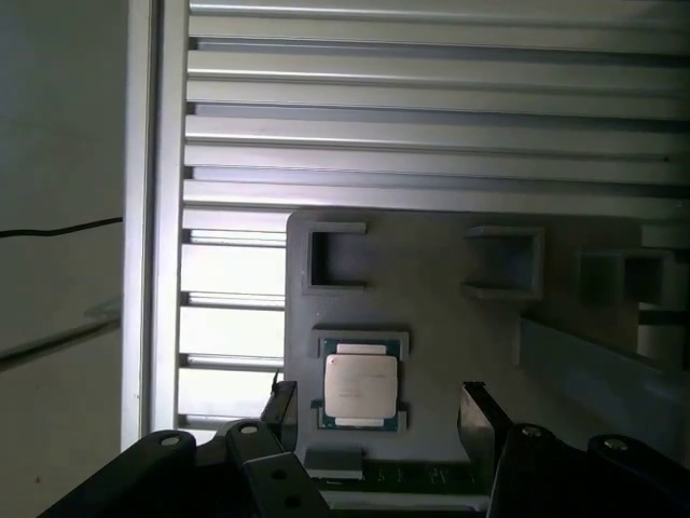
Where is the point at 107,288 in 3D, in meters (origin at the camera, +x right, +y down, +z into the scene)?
(-0.624, 0.064, 1.106)

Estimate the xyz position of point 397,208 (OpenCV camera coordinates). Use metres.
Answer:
(0.032, -0.034, 0.265)

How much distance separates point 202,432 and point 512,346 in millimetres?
204

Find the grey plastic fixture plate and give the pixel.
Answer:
(430, 291)

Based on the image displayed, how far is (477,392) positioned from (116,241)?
116.7cm

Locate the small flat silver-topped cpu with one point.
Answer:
(361,391)

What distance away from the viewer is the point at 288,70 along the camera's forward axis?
10.35 inches

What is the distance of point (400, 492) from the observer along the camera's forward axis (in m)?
0.239

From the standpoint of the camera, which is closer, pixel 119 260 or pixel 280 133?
pixel 280 133

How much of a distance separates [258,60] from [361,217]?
11.7 cm

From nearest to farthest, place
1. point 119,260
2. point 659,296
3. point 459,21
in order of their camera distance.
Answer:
point 659,296, point 459,21, point 119,260

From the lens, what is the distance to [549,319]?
0.852 feet

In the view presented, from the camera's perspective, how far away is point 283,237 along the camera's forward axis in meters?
0.268

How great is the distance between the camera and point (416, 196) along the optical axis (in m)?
0.264

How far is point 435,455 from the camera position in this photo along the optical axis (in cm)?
26.5

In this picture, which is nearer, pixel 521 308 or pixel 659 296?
pixel 659 296

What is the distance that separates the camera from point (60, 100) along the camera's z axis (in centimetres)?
109.8

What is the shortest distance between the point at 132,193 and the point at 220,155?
2.38 inches

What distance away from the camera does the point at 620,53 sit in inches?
10.18
